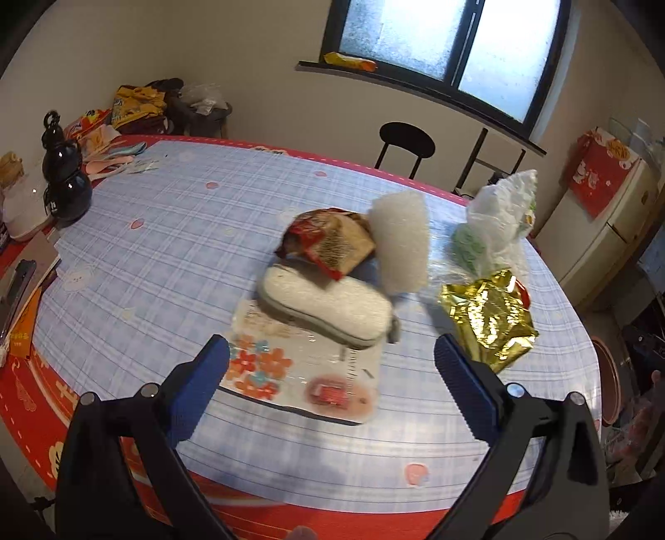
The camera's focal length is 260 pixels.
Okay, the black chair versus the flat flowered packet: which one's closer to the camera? the flat flowered packet
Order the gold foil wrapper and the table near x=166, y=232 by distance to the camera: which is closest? the gold foil wrapper
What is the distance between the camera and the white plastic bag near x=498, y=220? around 30.9 cm
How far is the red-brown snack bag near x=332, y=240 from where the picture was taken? around 27.9 cm
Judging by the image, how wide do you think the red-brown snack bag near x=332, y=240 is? around 9.3 cm
